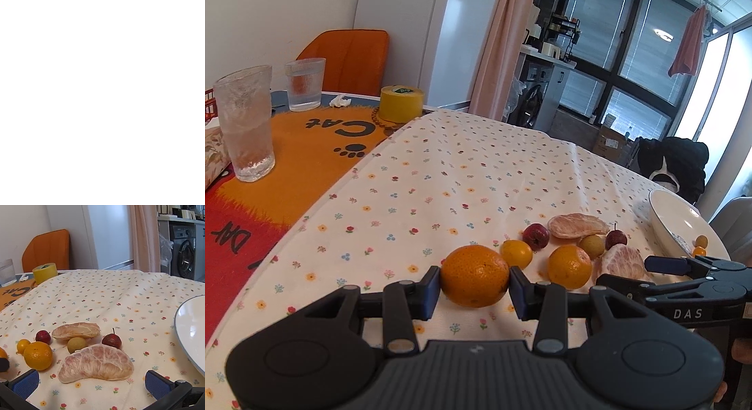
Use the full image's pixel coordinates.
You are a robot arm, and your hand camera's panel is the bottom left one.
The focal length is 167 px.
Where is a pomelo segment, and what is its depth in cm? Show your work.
Position in the image: (96, 364)
Opposite edges: (61, 364), (131, 361)
Apparent span = sqrt((131 - 61)^2 + (364 - 361)^2) = 70 px
Actual span: about 8.4 cm
Distance = focal length * actual span / apparent span = 167 * 8.4 / 70 = 20.0 cm
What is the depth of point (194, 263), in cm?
160.6
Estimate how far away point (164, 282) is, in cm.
37.7
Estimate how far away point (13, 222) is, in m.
0.964
